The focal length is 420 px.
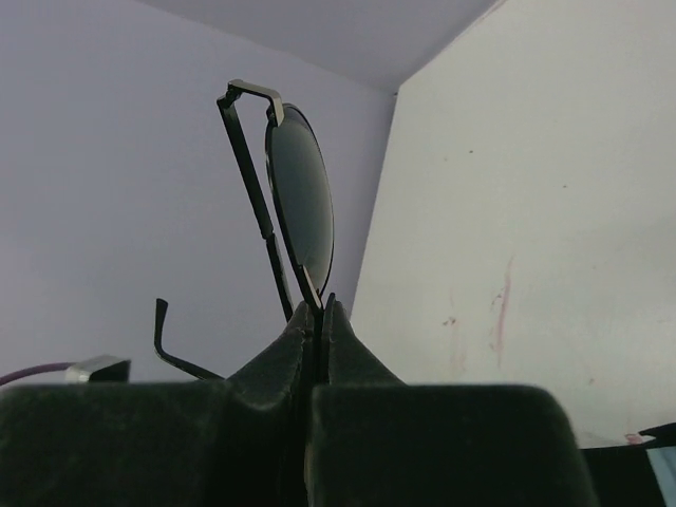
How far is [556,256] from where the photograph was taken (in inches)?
14.59

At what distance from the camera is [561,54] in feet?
1.387

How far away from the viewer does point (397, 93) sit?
0.855 metres

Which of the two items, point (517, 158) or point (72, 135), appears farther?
point (72, 135)

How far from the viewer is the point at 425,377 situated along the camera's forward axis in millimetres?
514

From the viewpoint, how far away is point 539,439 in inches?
1.22

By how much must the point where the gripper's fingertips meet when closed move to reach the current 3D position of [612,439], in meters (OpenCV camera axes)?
(0.196, 0.110, 0.138)

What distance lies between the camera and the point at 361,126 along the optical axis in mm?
849

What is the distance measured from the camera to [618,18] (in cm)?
36.7

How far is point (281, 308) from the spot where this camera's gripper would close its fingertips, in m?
0.653

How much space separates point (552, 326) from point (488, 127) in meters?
0.272

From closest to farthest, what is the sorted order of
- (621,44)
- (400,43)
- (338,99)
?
(621,44), (400,43), (338,99)

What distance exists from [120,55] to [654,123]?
77.0cm

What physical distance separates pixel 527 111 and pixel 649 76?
0.134 metres

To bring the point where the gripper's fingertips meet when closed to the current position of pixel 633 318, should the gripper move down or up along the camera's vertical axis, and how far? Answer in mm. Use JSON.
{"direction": "down", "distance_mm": 25}

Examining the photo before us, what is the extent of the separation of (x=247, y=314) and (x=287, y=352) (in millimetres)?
697

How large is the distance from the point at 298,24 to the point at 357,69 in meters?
0.148

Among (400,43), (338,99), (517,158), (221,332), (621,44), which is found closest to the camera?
(621,44)

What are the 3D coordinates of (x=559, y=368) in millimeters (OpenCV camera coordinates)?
(181, 93, 341)

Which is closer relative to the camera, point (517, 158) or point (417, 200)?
point (517, 158)

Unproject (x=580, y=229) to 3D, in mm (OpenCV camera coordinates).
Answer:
(205, -22, 352)

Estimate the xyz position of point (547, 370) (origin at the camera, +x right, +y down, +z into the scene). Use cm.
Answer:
(17.6, 9.7, 35.0)

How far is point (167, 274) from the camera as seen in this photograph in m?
0.725

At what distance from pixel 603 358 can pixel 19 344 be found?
2.580ft

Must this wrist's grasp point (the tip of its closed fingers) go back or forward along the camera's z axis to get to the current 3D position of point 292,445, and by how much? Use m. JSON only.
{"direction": "back", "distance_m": 0.093}

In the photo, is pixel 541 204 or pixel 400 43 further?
pixel 400 43

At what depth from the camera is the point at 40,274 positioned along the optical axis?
66.0 cm
